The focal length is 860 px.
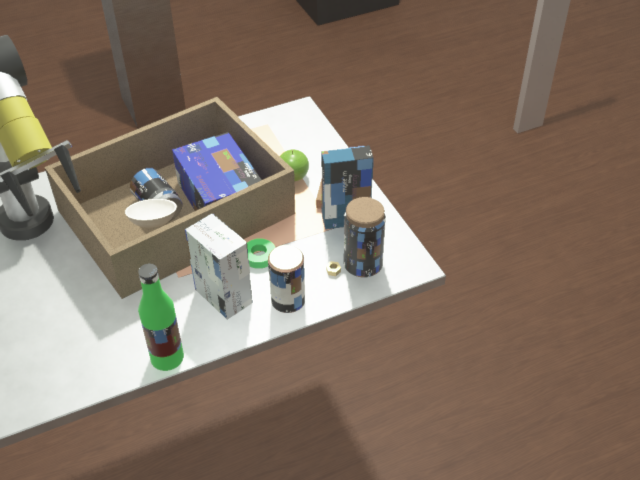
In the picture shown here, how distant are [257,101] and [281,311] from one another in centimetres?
195.4

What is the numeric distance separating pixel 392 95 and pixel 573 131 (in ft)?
2.342

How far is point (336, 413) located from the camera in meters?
2.423

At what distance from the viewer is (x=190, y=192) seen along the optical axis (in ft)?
5.851

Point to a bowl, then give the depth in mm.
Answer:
(151, 212), 1728 mm

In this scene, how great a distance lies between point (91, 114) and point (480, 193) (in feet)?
5.031

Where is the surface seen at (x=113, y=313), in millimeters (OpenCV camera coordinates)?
(-387, 138, 1622)

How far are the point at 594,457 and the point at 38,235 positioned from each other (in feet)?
5.061

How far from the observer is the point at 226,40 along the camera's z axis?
3742mm

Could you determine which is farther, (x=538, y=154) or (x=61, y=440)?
(x=538, y=154)

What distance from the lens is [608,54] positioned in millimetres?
3646

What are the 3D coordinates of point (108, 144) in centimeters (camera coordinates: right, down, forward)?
(-43.5, -19.6, 177.9)

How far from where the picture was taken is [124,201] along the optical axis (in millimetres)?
1830

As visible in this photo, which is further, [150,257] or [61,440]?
[61,440]

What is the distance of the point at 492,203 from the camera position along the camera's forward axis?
9.890ft

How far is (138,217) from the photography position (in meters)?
1.710

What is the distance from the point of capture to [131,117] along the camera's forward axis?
337.0 centimetres

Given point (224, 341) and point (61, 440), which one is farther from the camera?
point (61, 440)
